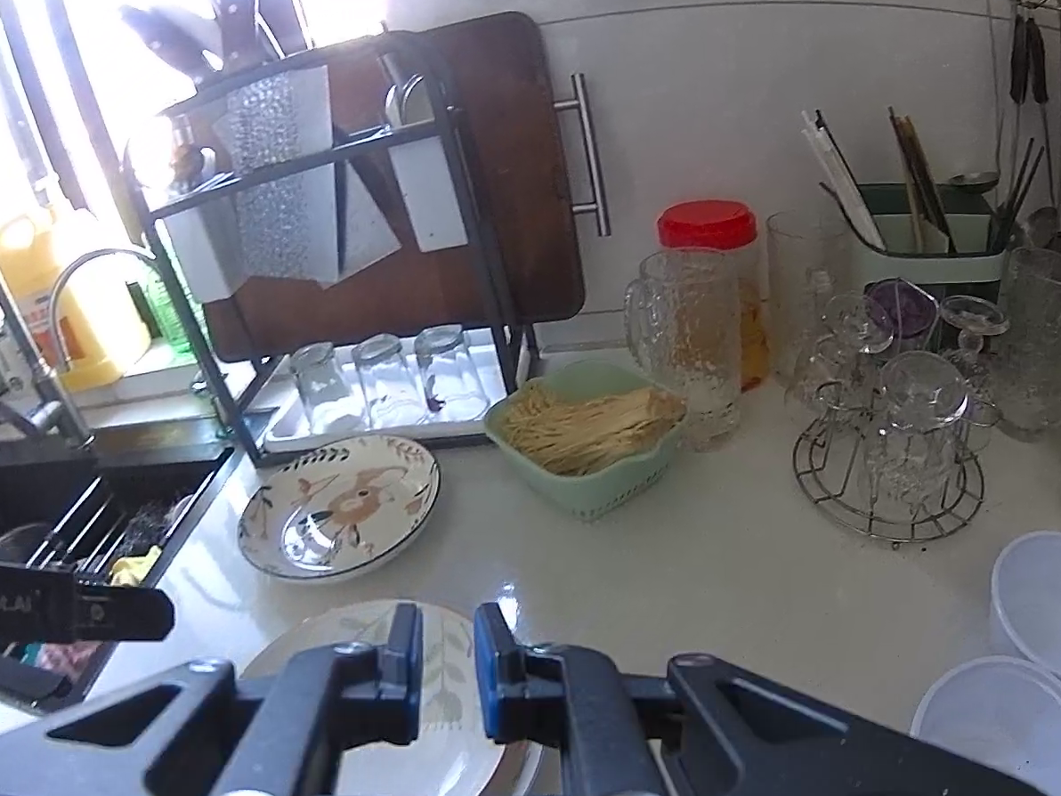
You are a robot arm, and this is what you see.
Width-wise, the painted plate near (349, 502) comes in at 18.6 centimeters.
Relative to the camera, the painted plate near (349, 502) sits at a depth of 58.5 centimeters.
From the viewpoint of this photo, the green basket near (591, 494) is 45.7 centimeters away.
Taking depth into account, the painted plate near (349, 502) and the green basket near (591, 494) are 23.0 centimeters apart.
Measured from the camera, the red-lidded jar near (724, 225) is 50.0 centimeters away.
